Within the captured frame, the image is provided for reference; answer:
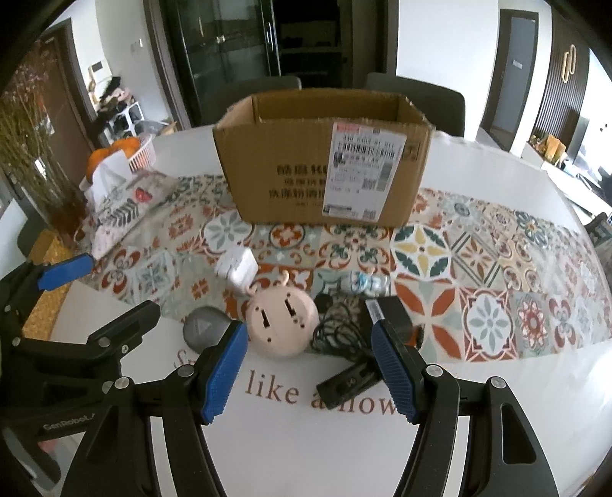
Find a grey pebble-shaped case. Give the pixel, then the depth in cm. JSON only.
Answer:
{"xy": [202, 328], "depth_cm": 22.0}

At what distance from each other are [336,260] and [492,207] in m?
0.331

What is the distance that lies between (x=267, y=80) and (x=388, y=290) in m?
0.697

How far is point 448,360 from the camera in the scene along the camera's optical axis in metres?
0.208

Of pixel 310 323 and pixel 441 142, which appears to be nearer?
pixel 310 323

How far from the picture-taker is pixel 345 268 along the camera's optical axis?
0.283m

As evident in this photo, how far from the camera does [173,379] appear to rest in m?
0.067

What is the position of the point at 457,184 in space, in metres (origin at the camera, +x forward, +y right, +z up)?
(0.374, 0.287, 0.154)

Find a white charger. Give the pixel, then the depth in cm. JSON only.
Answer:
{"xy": [237, 267], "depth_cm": 24.0}

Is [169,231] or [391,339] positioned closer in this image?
[391,339]

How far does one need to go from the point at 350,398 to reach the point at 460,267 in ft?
0.726

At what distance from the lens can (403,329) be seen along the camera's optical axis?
7.69 inches

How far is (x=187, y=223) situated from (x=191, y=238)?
42 mm

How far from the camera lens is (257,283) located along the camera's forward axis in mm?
279

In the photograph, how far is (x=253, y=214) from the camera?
315 millimetres

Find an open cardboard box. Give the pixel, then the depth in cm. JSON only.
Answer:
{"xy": [324, 168], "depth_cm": 24.4}

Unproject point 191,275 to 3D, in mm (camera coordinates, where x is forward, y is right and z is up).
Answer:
(292, -160, -17)

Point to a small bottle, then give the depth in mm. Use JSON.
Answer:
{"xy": [363, 285], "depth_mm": 245}

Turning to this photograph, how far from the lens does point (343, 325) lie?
0.698ft

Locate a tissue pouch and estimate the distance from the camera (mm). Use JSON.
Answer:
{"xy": [122, 206], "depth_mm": 325}

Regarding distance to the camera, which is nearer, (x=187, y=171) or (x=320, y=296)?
(x=320, y=296)

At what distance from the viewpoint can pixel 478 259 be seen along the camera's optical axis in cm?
27.6
